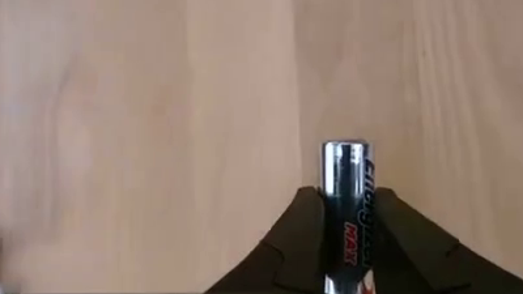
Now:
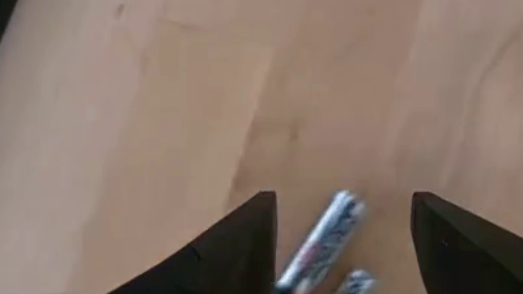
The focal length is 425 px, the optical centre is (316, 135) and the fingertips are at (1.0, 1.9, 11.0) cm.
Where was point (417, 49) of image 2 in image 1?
[6, 110]
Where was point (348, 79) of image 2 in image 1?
out of view
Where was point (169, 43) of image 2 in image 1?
out of view
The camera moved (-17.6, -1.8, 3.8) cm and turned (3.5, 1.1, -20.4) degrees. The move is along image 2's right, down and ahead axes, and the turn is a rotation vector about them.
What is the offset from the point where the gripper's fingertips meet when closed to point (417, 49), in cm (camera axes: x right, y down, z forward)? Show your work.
Match in image 1: (6, 110)
Lens distortion: small
With the camera's turn undone = (6, 110) rotated by (-3.5, -1.1, 20.4) degrees = (20, 27)
Shift in x = 20 - 417 = -397 px
Pixels from centre = 20 - 316 = -296 px
Depth = (focal length * move right - pixels from centre * move ahead) / shift = (425 * (-17.6) - (-296) * 3.8) / (-397) = (-7480 - (-1124.8)) / (-397) = -6355.2 / (-397) = 16.0 cm
Right of the camera = (x - centre x) * depth / focal length = (417 - 316) * 16.0 / 425 = 3.8 cm
Down from the camera = (y - centre y) * depth / focal length = (49 - 135) * 16.0 / 425 = -3.2 cm
From the fingertips = (right, down, depth) - fingertips = (3.8, -3.2, 16.0) - (1.0, 1.9, 11.0) = (2.8, -5.1, 5.0) cm
If I closed now, would that point be between the fingertips? no
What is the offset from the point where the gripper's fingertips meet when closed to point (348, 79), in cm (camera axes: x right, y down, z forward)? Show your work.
Match in image 1: out of view, so can't triangulate
Estimated depth ~ 15.9 cm
Right of the camera = (x - centre x) * depth / focal length = (348 - 316) * 15.9 / 425 = 1.2 cm
Down from the camera = (y - centre y) * depth / focal length = (79 - 135) * 15.9 / 425 = -2.1 cm
From the fingertips = (right, down, depth) - fingertips = (1.2, -2.1, 15.9) - (1.0, 1.9, 11.0) = (0.2, -4.0, 4.9) cm
If I closed now, would that point be between the fingertips? no
